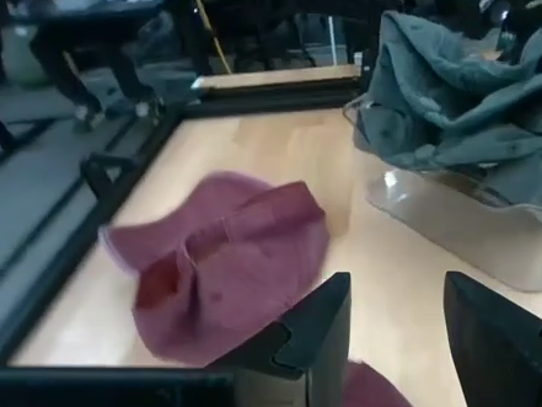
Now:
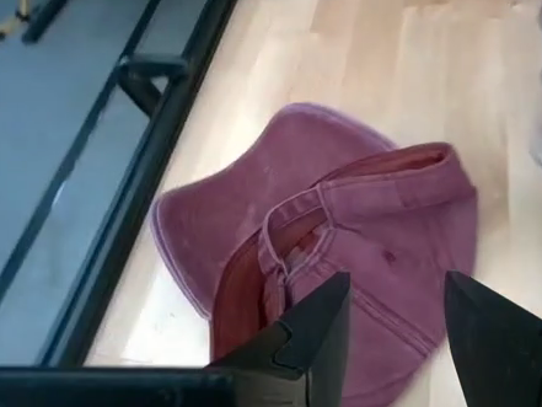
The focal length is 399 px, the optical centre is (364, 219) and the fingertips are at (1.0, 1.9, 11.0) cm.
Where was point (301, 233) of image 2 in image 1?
[209, 247]
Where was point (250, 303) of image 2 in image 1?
[167, 285]
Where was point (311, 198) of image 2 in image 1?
[217, 225]
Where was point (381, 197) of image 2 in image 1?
[263, 218]
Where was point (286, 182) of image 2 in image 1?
[202, 222]
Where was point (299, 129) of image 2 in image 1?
[214, 190]
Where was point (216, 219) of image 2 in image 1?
[149, 245]
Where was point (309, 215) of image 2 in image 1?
[215, 236]
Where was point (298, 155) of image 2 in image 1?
[211, 206]
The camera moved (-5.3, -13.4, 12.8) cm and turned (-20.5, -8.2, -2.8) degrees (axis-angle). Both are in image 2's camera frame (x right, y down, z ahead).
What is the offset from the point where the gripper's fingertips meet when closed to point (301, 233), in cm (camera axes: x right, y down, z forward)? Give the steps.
Match in image 1: (209, 247)
Lens distortion: small
With the camera's turn undone = (209, 247) rotated by (20.5, 8.2, 2.8) degrees = (269, 96)
Disparity in y = 96 - 233 = -137 px
Pixels from centre = 96 - 219 = -123 px
Depth = (focal length * move down - pixels from centre * move ahead) / disparity = (399 * (-13.4) - (-123) * 12.8) / (-137) = (-5346.6 - (-1574.4)) / (-137) = -3772.2 / (-137) = 27.5 cm
Right of the camera = (x - centre x) * depth / focal length = (301 - 364) * 27.5 / 399 = -4.3 cm
Down from the camera = (y - centre y) * depth / focal length = (233 - 219) * 27.5 / 399 = 1.0 cm
Offset = (right, down, depth) - fingertips = (-4.3, 1.0, 27.5) - (1.0, 1.9, 11.0) = (-5.3, -0.9, 16.5) cm
Is that point where the fingertips would close? no
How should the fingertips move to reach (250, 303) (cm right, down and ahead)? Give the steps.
Match in image 1: (167, 285)
Lens distortion: small
With the camera's turn undone = (167, 285) rotated by (20.5, 8.2, 2.8) degrees = (233, 133)
Disparity in y = 133 - 303 = -170 px
Pixels from centre = 133 - 219 = -86 px
Depth = (focal length * move down - pixels from centre * move ahead) / disparity = (399 * (-13.4) - (-86) * 12.8) / (-170) = (-5346.6 - (-1100.8)) / (-170) = -4245.8 / (-170) = 25.0 cm
Right of the camera = (x - centre x) * depth / focal length = (250 - 364) * 25.0 / 399 = -7.1 cm
Down from the camera = (y - centre y) * depth / focal length = (303 - 219) * 25.0 / 399 = 5.3 cm
Offset = (right, down, depth) - fingertips = (-7.1, 5.3, 25.0) - (1.0, 1.9, 11.0) = (-8.1, 3.4, 14.0) cm
Is that point where the fingertips would close? no
